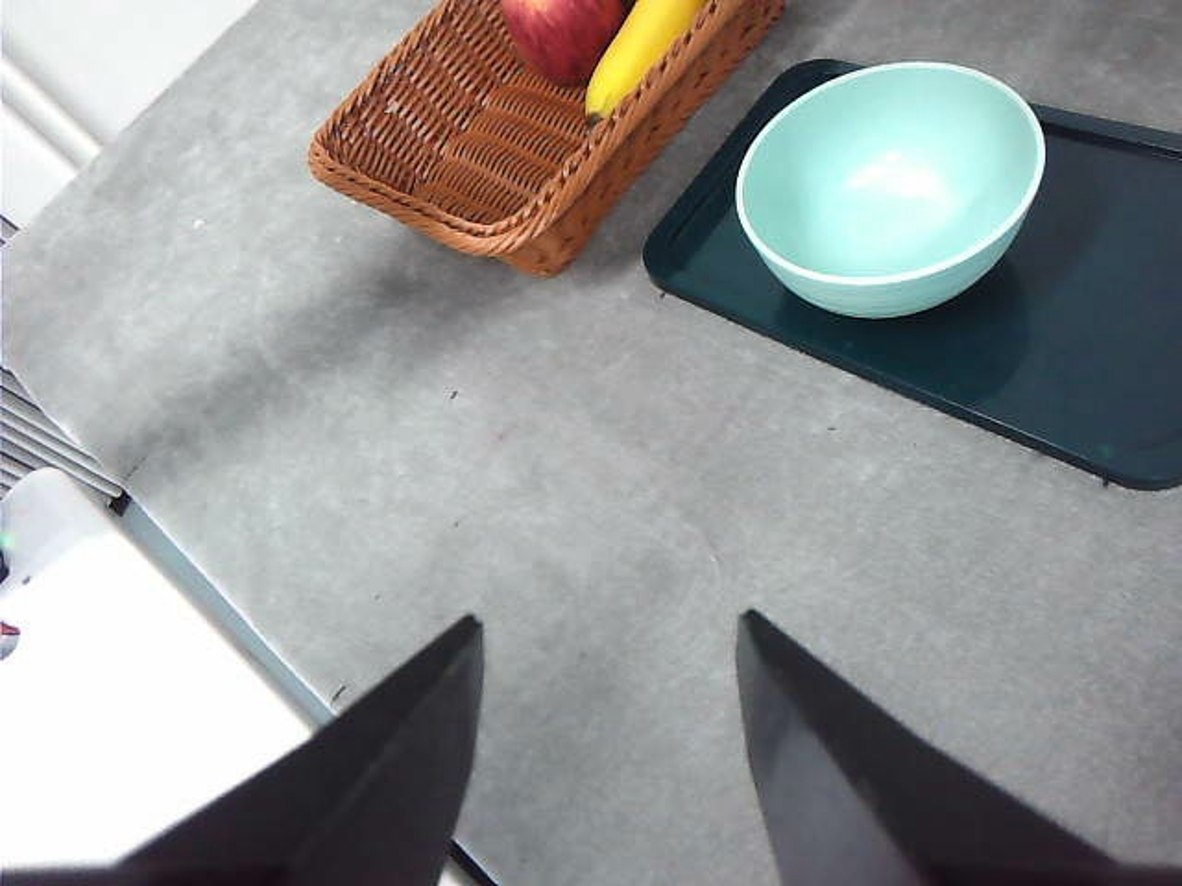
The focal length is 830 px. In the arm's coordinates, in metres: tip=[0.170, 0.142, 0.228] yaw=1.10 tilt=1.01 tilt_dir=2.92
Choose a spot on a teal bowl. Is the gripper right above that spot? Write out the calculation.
Teal bowl: at (889, 185)
Where the gripper would land: (828, 845)
Error right in the image ~ 0.072 m
Error up in the image ~ 0.278 m
Image right, in the arm's axes = (cos(yaw), sin(yaw)) = (cos(1.10), sin(1.10)) = (0.454, 0.891)
Image up, in the arm's axes = (-sin(yaw), cos(yaw)) = (-0.891, 0.454)
Move = error right * image right + error up * image up = 0.072 * (0.454, 0.891) + 0.278 * (-0.891, 0.454) = (-0.215, 0.190) m
Goal = tip + move = (0.170, 0.142) + (-0.215, 0.190) = (-0.045, 0.332) m
Length of the move = sqrt((-0.215)**2 + 0.190**2) = 0.287 m
Lined up (within 0.02 m)? 0.287 >= 0.02, so no
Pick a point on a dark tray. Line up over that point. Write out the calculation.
Dark tray: at (1057, 355)
Where the gripper would land: (828, 845)
Error right in the image ~ 0.117 m
Error up in the image ~ 0.173 m
Image right, in the arm's axes = (cos(yaw), sin(yaw)) = (cos(1.10), sin(1.10)) = (0.454, 0.891)
Image up, in the arm's axes = (-sin(yaw), cos(yaw)) = (-0.891, 0.454)
Move = error right * image right + error up * image up = 0.117 * (0.454, 0.891) + 0.173 * (-0.891, 0.454) = (-0.101, 0.183) m
Goal = tip + move = (0.170, 0.142) + (-0.101, 0.183) = (0.069, 0.325) m
Length of the move = sqrt((-0.101)**2 + 0.183**2) = 0.209 m
Lined up before moving (within 0.02 m)? 0.209 >= 0.02, so no
